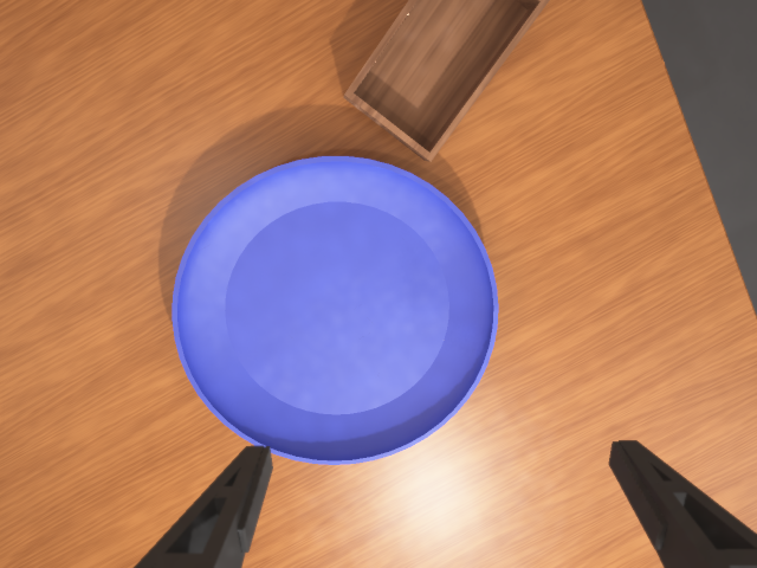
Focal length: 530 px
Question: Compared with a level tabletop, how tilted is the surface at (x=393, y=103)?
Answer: 0 deg.

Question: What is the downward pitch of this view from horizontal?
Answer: 74 deg.

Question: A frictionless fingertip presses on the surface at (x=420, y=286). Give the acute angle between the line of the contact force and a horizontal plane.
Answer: 90 deg.

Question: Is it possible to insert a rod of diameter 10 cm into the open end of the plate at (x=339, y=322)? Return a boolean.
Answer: True

